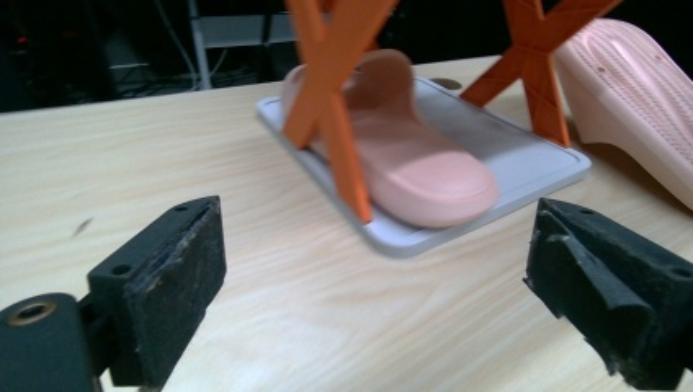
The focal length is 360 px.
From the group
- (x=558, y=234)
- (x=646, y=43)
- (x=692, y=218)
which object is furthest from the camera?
(x=646, y=43)

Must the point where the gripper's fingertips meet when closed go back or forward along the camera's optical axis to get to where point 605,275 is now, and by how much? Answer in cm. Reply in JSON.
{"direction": "back", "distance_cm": 4.4}

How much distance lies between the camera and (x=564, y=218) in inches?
3.20

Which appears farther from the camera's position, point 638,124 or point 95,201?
point 638,124

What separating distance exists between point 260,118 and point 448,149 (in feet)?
0.693

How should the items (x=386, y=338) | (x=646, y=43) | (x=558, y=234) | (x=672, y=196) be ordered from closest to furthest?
1. (x=558, y=234)
2. (x=386, y=338)
3. (x=672, y=196)
4. (x=646, y=43)

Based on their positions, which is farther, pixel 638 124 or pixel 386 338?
pixel 638 124

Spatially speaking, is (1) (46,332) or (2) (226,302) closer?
(1) (46,332)

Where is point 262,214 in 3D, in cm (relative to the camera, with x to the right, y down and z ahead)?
(-6.2, 1.4, 26.3)

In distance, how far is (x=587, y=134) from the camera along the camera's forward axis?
1.167 feet

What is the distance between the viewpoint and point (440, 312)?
0.204 meters

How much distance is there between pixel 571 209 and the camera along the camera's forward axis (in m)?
0.083

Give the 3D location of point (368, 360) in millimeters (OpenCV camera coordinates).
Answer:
(11, 83, 180)

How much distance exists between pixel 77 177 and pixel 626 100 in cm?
47.7

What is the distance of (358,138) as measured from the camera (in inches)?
11.04

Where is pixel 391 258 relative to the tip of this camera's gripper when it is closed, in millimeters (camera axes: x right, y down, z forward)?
(20, 34, 122)

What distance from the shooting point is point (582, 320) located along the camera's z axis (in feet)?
0.240

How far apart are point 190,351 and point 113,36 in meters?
2.222

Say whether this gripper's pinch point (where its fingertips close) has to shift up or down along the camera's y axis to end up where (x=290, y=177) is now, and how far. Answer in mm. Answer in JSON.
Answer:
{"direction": "up", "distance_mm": 24}

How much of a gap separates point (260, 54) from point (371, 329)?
3.468ft

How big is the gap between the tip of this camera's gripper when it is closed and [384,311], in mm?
108

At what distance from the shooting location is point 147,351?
6.3cm

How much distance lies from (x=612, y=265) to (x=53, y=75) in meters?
2.014

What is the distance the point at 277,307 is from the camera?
7.92 inches

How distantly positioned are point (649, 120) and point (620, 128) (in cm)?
2.1

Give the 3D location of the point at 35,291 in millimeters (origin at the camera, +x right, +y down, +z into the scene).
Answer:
(-177, 54, 200)

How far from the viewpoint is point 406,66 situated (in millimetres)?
302
